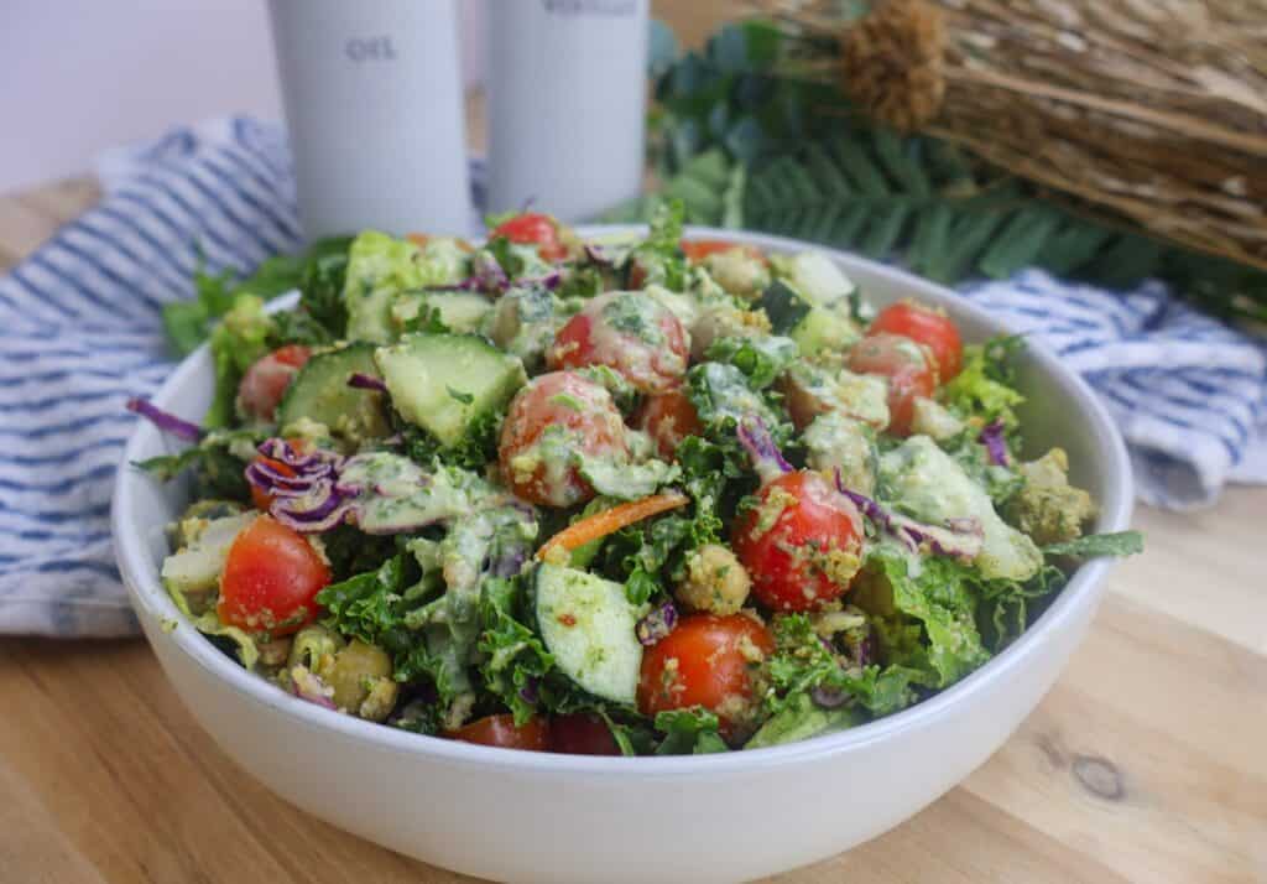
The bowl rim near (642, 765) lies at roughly 32.3 cm from the camera.
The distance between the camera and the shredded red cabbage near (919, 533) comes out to 38.0 cm.
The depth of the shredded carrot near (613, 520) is 36.4 cm.
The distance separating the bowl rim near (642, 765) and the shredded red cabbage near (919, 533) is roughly 9.2 cm.
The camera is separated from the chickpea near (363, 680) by 35.7 cm.
